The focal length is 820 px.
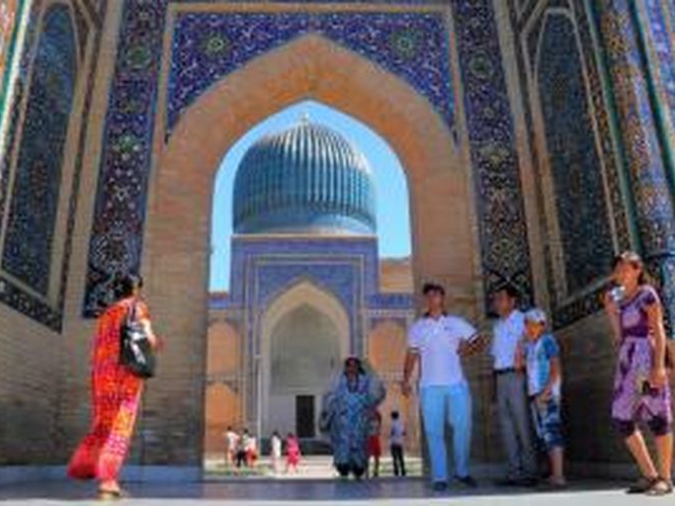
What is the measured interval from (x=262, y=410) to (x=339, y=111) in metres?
14.3

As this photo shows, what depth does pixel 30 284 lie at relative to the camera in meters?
5.55

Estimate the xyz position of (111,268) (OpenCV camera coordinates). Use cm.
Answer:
(-174, 12, 635)

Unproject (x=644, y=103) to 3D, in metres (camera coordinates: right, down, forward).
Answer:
(1.82, -0.88, 4.91)

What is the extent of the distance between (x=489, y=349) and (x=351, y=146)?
699 inches

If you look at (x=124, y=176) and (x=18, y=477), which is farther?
(x=124, y=176)

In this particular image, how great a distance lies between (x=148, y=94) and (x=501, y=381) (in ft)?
13.0

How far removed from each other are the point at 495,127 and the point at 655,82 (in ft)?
6.77

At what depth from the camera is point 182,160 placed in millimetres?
6818

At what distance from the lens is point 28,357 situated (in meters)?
5.45

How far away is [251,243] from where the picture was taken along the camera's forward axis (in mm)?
20768

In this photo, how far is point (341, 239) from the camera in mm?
20738

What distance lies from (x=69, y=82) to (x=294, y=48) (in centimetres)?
197

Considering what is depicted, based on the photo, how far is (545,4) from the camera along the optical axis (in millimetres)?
6438

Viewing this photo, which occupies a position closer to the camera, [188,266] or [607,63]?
[607,63]

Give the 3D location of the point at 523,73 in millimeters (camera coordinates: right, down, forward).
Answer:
(1564, -1509, 6949)

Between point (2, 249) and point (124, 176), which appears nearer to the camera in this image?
point (2, 249)

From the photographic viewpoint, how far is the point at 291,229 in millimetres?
21392

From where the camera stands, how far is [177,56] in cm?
714

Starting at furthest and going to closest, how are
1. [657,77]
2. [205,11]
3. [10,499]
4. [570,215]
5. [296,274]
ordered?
1. [296,274]
2. [205,11]
3. [570,215]
4. [657,77]
5. [10,499]

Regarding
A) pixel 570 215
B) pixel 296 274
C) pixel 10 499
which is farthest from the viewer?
pixel 296 274

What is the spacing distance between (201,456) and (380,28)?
13.1ft

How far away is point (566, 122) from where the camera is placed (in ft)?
20.0
